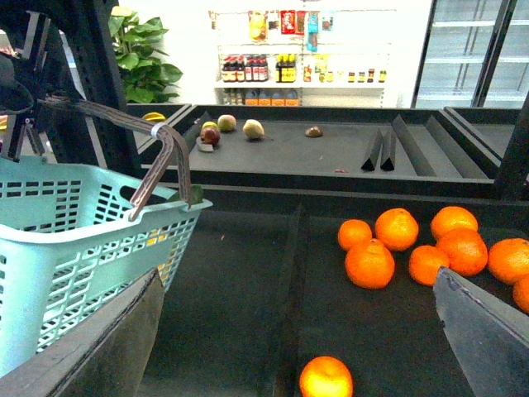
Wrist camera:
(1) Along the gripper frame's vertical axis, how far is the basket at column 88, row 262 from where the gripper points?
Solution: Go 5.5in down.
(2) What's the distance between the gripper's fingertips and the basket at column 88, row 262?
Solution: I estimate 11.2in.
